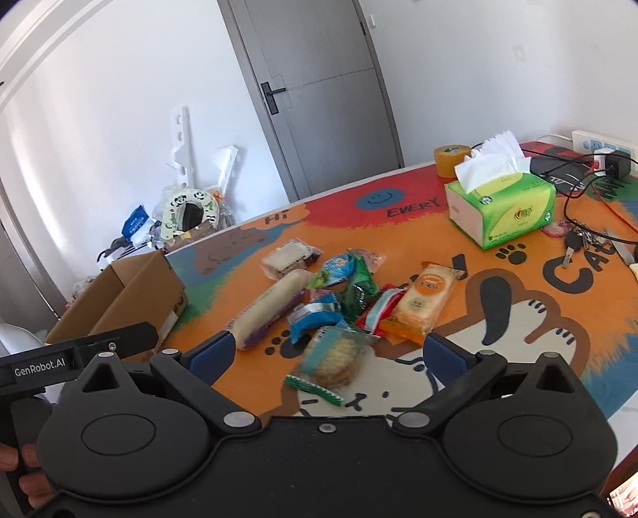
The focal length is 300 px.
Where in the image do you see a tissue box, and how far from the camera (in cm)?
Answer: (499, 203), 30.6 centimeters
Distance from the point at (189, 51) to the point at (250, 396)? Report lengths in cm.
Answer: 210.0 centimeters
